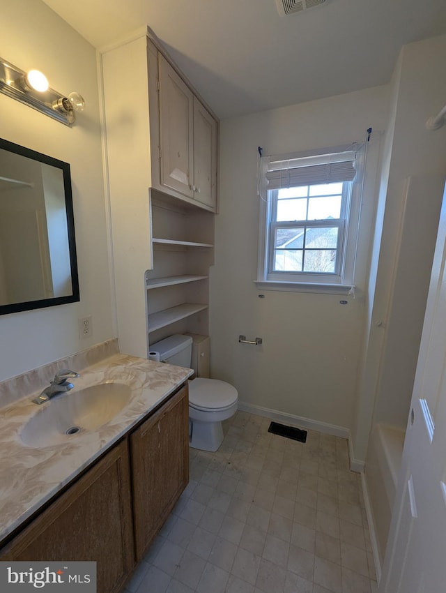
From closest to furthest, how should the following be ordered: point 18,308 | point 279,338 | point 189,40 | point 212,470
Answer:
point 18,308, point 189,40, point 212,470, point 279,338

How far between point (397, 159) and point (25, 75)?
1.83 metres

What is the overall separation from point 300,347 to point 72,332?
165cm

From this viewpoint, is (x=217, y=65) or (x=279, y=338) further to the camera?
(x=279, y=338)

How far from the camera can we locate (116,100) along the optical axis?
52.9 inches

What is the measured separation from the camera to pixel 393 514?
0.92m

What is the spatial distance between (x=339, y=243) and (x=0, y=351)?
2109mm

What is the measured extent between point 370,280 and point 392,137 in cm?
85

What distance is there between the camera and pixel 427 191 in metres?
1.31

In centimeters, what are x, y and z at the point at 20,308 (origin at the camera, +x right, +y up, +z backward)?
(-89, -5, -108)

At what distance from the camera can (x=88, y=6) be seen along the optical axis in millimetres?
1107

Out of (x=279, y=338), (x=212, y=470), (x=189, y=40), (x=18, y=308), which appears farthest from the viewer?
(x=279, y=338)

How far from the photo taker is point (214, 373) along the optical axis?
2428 millimetres

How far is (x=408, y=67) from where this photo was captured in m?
1.31

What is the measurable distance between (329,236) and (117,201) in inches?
59.9

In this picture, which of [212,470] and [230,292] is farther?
[230,292]

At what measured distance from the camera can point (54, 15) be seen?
113 centimetres

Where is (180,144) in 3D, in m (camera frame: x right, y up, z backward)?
(-0.27, 0.96, -1.56)

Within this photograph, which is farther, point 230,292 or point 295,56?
point 230,292

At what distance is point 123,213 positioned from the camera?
144cm

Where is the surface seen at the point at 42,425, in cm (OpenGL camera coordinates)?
(-75, -54, -102)

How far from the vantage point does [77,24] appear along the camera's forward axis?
1.20m

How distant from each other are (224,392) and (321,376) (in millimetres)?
813
